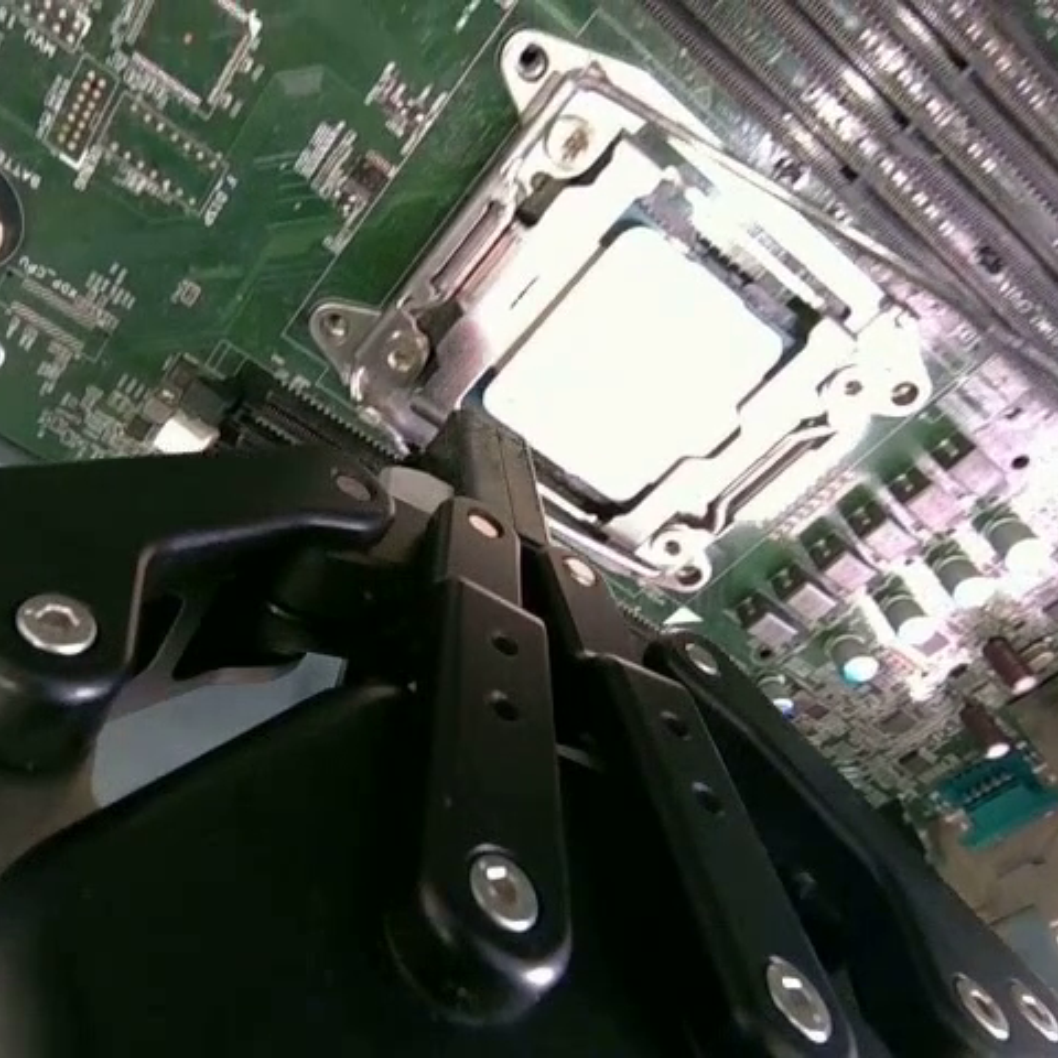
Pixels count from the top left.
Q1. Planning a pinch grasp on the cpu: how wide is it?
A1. Approximately 1.7 inches

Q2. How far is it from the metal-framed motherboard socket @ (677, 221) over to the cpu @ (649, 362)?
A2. Approximately 1.0 inches

